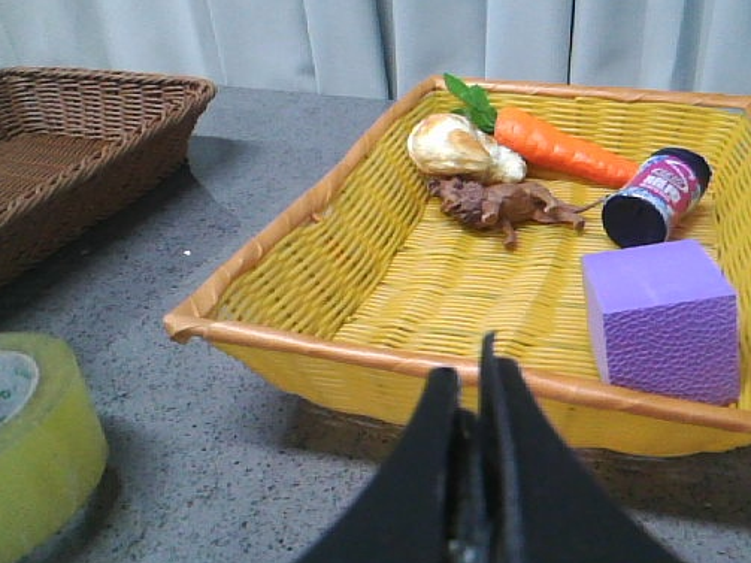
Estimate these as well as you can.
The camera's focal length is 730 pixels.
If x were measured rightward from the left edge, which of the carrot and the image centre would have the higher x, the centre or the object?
The object
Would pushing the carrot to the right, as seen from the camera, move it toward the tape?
No
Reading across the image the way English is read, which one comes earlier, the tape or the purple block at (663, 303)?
The tape
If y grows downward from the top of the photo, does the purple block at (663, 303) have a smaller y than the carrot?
No
